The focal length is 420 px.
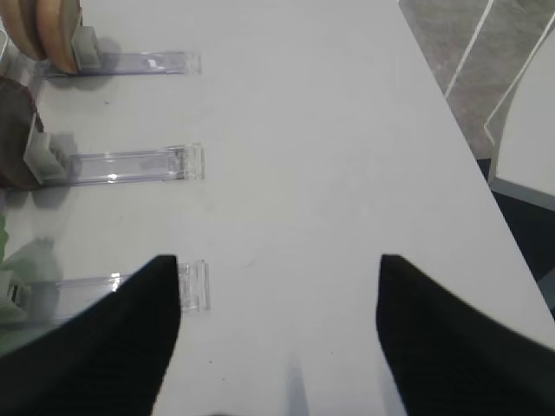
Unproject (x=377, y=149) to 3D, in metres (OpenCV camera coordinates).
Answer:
(0.099, -0.046, 0.430)

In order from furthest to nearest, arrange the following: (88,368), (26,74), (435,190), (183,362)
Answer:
1. (26,74)
2. (435,190)
3. (183,362)
4. (88,368)

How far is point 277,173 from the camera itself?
0.404 metres

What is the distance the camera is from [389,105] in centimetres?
46.9

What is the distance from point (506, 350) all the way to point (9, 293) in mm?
310

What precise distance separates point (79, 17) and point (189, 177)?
214 millimetres

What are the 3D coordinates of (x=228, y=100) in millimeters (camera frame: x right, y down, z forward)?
(-55, -101, 456)

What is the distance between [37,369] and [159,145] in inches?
14.46

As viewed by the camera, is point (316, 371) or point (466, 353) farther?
point (316, 371)

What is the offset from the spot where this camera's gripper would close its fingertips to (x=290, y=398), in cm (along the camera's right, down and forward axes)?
(0.8, 11.5, 17.0)

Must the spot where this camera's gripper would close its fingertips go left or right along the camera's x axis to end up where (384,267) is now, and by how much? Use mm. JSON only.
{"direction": "right", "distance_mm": 28}

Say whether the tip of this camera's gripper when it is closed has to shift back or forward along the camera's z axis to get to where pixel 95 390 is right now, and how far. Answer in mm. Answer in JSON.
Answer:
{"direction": "back", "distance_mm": 53}

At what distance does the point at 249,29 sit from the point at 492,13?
198.0 cm

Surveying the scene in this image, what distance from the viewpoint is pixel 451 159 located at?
43.0 centimetres

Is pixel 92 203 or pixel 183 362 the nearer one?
pixel 183 362

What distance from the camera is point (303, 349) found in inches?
12.28

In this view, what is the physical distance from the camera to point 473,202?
40.1 centimetres

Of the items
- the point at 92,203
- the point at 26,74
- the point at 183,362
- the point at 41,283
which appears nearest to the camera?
the point at 183,362

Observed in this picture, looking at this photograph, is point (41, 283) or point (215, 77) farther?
point (215, 77)

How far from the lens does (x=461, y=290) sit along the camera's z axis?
0.348m

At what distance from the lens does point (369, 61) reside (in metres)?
0.510

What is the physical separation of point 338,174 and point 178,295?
12.01 inches

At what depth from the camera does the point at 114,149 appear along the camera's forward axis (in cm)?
40.7

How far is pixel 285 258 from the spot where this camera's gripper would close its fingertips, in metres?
0.233

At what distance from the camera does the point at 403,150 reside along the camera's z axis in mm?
432

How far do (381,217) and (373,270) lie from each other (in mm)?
54

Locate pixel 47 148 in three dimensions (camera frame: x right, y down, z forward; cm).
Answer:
(-19.0, -3.8, 34.9)
